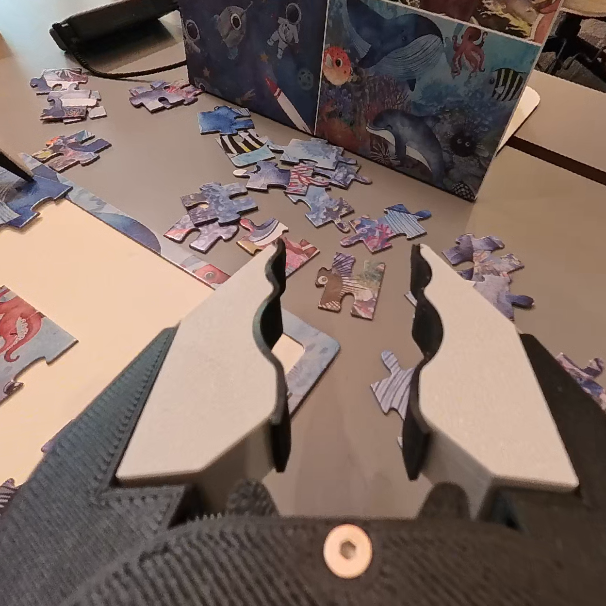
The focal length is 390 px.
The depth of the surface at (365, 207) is 29.0 cm.
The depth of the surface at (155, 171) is 31.8 cm.
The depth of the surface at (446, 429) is 6.8 cm.
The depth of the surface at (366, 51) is 27.3 cm.
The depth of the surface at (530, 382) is 7.5 cm.
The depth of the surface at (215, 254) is 26.7 cm.
